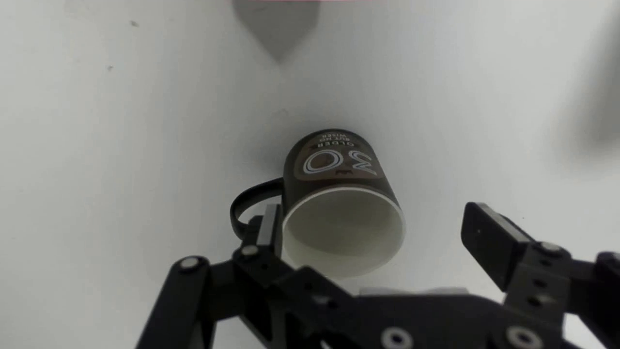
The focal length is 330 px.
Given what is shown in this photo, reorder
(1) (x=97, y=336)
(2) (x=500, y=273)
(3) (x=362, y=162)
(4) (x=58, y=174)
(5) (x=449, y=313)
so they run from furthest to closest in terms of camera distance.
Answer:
(1) (x=97, y=336), (4) (x=58, y=174), (3) (x=362, y=162), (2) (x=500, y=273), (5) (x=449, y=313)

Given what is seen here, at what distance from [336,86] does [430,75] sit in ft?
0.247

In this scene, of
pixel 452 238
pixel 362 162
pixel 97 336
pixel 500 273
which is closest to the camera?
pixel 500 273

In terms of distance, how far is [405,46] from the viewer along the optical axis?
0.252 metres

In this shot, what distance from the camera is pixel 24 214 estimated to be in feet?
1.066

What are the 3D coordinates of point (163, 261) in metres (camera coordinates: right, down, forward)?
(-0.156, 0.096, 0.366)

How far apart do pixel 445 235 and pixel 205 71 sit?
0.293m

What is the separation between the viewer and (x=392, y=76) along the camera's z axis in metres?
0.265

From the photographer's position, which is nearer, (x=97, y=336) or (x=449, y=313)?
(x=449, y=313)

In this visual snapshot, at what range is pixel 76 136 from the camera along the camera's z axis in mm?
282

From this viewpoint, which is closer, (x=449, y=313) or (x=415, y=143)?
(x=449, y=313)

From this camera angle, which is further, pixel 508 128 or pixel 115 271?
pixel 115 271

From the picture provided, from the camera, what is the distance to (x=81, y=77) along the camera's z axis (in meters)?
0.256

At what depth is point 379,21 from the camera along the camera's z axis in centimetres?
24.2

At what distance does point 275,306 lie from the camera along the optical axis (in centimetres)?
9.3

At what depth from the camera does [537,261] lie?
4.19 inches

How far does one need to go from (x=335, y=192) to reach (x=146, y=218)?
0.628 feet

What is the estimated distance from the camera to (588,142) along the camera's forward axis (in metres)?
0.304

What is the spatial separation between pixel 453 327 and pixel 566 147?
316 mm

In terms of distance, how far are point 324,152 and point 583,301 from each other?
0.172m

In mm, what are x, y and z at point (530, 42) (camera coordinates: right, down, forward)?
(173, -101, 254)

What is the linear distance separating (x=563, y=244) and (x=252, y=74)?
385mm

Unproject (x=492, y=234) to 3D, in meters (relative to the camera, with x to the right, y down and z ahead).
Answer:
(0.078, 0.025, 0.137)
